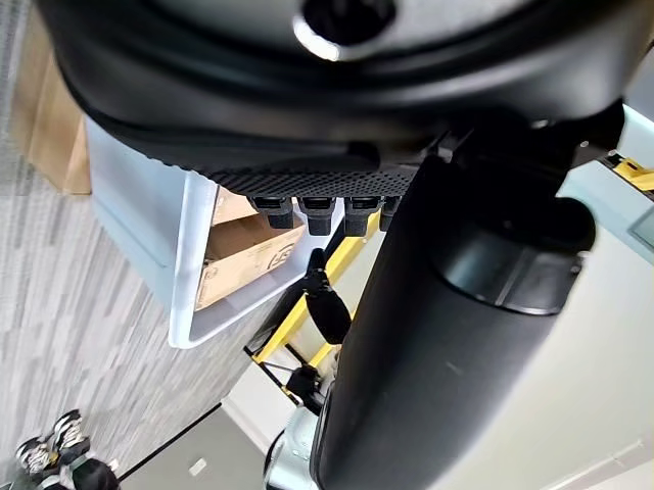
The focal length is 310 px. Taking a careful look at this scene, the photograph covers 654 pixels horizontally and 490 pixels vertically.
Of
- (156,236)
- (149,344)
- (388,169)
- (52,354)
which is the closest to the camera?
(388,169)

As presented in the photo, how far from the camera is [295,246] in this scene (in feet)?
2.45

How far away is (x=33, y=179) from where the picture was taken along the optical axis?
64.1 cm

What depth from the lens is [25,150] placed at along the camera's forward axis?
0.55 meters

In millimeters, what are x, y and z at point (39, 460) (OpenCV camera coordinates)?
(-1273, 862, 1257)

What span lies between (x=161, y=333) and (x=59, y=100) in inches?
45.17

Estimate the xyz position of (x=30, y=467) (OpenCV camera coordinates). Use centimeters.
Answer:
(-128.8, 87.1, 122.6)

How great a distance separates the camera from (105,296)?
100.4cm

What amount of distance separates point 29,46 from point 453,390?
796mm

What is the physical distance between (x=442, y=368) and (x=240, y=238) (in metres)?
0.54

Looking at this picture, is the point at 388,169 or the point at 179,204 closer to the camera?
the point at 388,169

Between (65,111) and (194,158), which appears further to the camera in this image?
(65,111)

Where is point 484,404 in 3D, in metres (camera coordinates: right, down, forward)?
(0.032, 0.034, 0.070)

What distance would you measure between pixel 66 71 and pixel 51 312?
117.4cm

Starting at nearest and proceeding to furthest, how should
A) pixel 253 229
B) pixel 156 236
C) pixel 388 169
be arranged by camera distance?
pixel 388 169 < pixel 156 236 < pixel 253 229

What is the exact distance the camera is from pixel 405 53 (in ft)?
0.14

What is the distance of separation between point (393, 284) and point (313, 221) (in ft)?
0.38

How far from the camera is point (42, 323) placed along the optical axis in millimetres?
888

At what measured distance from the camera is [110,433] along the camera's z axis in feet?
5.60

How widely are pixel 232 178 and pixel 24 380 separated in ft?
4.59

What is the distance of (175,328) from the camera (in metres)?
0.51

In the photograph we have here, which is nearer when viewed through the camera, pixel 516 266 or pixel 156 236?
pixel 516 266

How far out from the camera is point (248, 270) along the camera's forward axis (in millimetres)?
627
